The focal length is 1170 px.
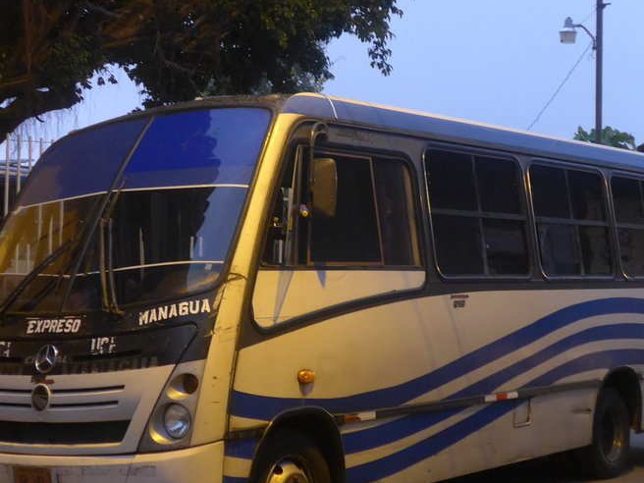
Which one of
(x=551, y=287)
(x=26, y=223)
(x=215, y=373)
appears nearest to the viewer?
(x=215, y=373)

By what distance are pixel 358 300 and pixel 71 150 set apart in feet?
7.25

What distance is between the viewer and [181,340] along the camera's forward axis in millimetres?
6489

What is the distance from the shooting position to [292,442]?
705cm

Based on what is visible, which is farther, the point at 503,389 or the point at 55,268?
the point at 503,389

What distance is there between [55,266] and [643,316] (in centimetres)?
593

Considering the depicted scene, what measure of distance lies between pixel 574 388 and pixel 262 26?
723 centimetres

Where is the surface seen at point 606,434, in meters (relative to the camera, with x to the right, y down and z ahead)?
(2.55, 1.73, 10.58)

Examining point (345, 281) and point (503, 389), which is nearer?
point (345, 281)

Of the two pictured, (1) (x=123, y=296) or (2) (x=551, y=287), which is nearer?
(1) (x=123, y=296)

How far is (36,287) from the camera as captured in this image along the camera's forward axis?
7.15 meters

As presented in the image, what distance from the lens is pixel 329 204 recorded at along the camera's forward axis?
725 cm

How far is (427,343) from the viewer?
810 cm

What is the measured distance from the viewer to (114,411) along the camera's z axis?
6.51 metres

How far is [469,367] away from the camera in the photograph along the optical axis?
27.9 ft

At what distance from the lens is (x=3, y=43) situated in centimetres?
1467

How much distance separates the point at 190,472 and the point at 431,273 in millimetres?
2576

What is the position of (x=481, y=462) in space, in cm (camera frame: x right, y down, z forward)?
(117, 162, 868)

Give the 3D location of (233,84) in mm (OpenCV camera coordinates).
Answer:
(-1272, -2242, 16750)

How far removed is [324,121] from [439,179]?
141 cm

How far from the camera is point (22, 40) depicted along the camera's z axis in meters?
14.0

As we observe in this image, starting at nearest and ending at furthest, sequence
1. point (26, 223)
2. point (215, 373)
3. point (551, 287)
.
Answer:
point (215, 373) < point (26, 223) < point (551, 287)

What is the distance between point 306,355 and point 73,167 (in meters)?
2.06
